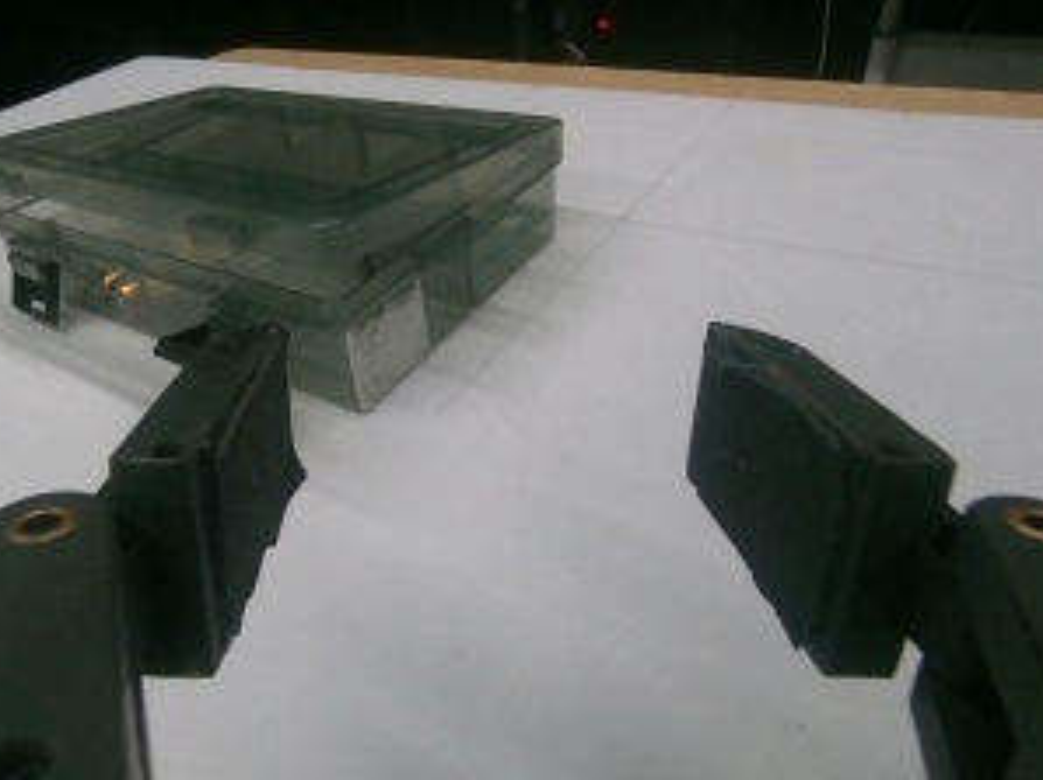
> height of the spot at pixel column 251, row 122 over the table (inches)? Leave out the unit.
1.6
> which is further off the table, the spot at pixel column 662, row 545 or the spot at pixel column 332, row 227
spot at pixel column 332, row 227
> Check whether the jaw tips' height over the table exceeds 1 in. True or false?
True.
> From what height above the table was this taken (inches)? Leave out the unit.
5.7
